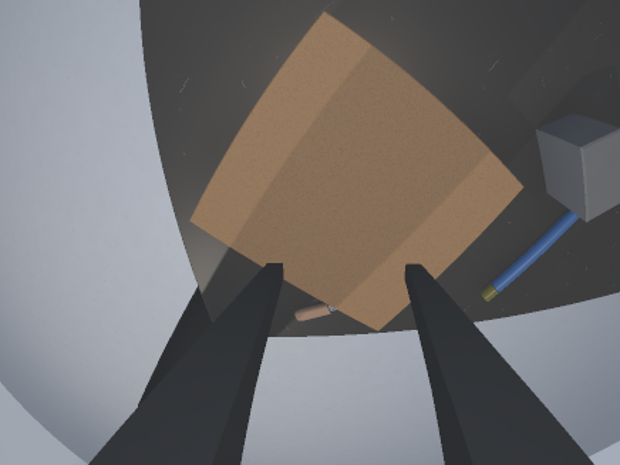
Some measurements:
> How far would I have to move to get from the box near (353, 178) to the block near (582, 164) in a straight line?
It's about 15.5 cm.
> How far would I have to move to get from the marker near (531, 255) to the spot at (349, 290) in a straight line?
It's about 17.2 cm.
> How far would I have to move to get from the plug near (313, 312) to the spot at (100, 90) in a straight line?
It's about 102.5 cm.
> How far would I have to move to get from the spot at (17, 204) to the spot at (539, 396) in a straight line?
It's about 308.1 cm.
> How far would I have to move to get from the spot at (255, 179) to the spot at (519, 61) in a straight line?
It's about 21.0 cm.
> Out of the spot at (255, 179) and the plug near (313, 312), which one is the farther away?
The plug near (313, 312) is more distant.
